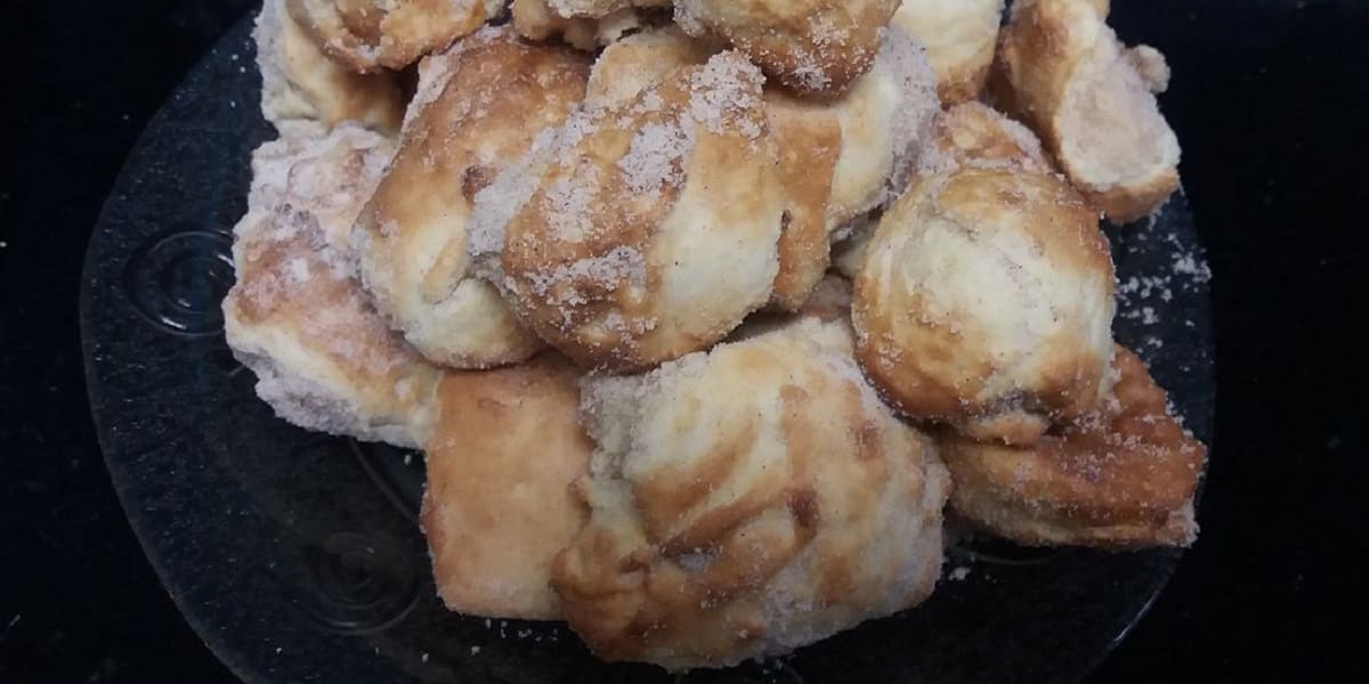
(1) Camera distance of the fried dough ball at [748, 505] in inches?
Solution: Approx. 13in.
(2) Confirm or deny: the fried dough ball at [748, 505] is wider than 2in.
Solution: Yes.
